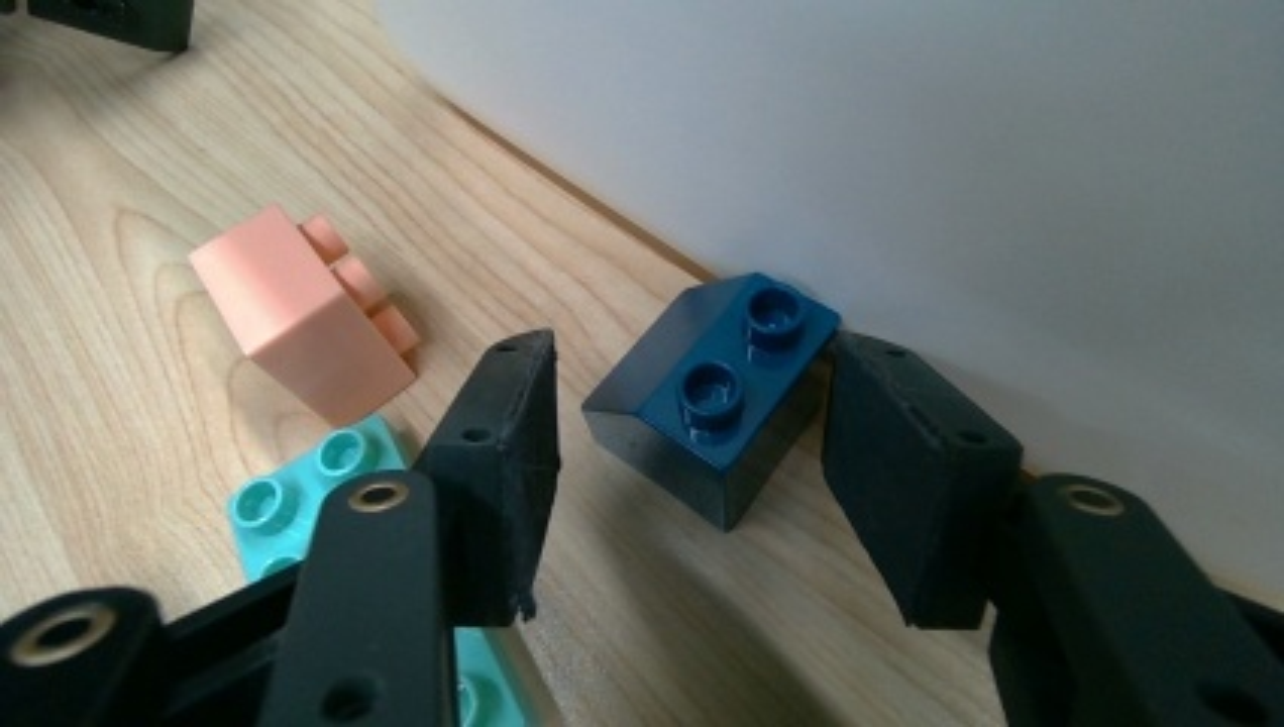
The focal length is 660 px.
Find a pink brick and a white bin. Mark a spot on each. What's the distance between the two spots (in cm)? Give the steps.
Pink brick: pixel (307, 319), depth ≈ 11.3 cm
White bin: pixel (913, 183), depth ≈ 7.6 cm
Offset across the image ≈ 9.0 cm
Depth offset = 11.3 - 7.6 = 3.7 cm
Distance = √(offset across the image² + depth offset²) = √(9.0² + 3.7²) = 9.7 cm
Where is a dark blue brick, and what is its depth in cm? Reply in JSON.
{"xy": [713, 410], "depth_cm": 9.4}
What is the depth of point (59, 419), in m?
0.15
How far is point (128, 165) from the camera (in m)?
0.19
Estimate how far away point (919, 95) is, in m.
0.07
